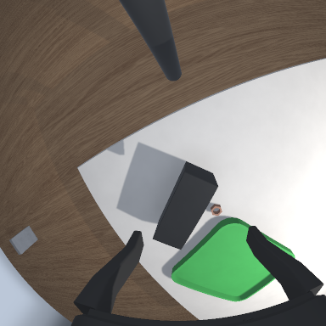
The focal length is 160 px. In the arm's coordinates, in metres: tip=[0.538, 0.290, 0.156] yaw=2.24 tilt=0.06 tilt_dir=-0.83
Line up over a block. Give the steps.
Block: pixel (185, 205)
Where the gripper would land: (195, 203)
Error right in the image: about -0.012 m
Error up in the image: about -0.003 m
Image right, in the arm's axes = (cos(yaw), sin(yaw)) = (cos(2.24), sin(2.24)) = (-0.620, 0.784)
Image up, in the arm's axes = (-sin(yaw), cos(yaw)) = (-0.784, -0.620)
Move = error right * image right + error up * image up = -0.012 * (-0.620, 0.784) + (-0.003) * (-0.784, -0.620) = (0.010, -0.008) m
Goal = tip + move = (0.538, 0.290) + (0.010, -0.008) = (0.548, 0.282) m
Distance to move = sqrt(0.010^2 + (-0.008)^2) = 0.013 m
Lined up before moving (within 0.02 m)? 0.013 < 0.02, so yes
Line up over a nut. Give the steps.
Nut: pixel (216, 212)
Where the gripper would land: (195, 203)
Error right in the image: about 0.034 m
Error up in the image: about -0.043 m
Image right, in the arm's axes = (cos(yaw), sin(yaw)) = (cos(2.24), sin(2.24)) = (-0.620, 0.784)
Image up, in the arm's axes = (-sin(yaw), cos(yaw)) = (-0.784, -0.620)
Move = error right * image right + error up * image up = 0.034 * (-0.620, 0.784) + (-0.043) * (-0.784, -0.620) = (0.013, 0.053) m
Goal = tip + move = (0.538, 0.290) + (0.013, 0.053) = (0.551, 0.343) m
Distance to move = sqrt(0.013^2 + 0.053^2) = 0.055 m
Lined up before moving (within 0.02 m)? 0.055 >= 0.02, so no
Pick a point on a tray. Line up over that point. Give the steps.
Tray: pixel (225, 263)
Where the gripper would land: (195, 203)
Error right in the image: about 0.062 m
Error up in the image: about -0.168 m
Image right, in the arm's axes = (cos(yaw), sin(yaw)) = (cos(2.24), sin(2.24)) = (-0.620, 0.784)
Image up, in the arm's axes = (-sin(yaw), cos(yaw)) = (-0.784, -0.620)
Move = error right * image right + error up * image up = 0.062 * (-0.620, 0.784) + (-0.168) * (-0.784, -0.620) = (0.093, 0.153) m
Goal = tip + move = (0.538, 0.290) + (0.093, 0.153) = (0.631, 0.443) m
Distance to move = sqrt(0.093^2 + 0.153^2) = 0.179 m
Lined up before moving (within 0.02 m)? 0.179 >= 0.02, so no
